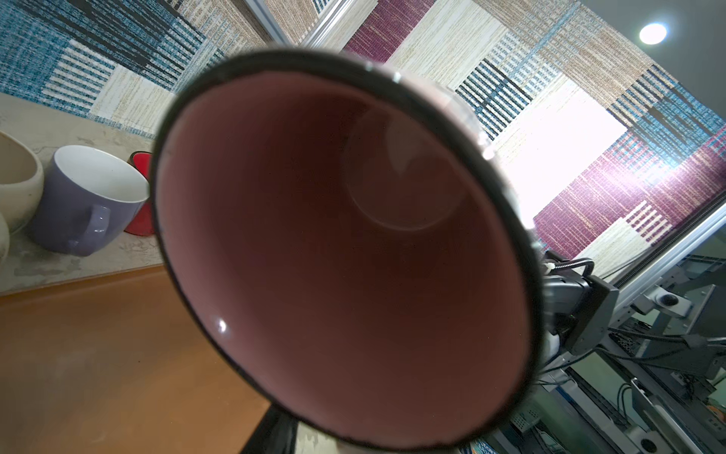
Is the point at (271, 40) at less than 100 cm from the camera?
yes
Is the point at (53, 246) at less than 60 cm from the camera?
yes
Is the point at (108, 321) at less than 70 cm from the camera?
yes
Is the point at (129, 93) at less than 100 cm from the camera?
yes
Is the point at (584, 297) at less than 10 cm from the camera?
no
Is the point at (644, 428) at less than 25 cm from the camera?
no
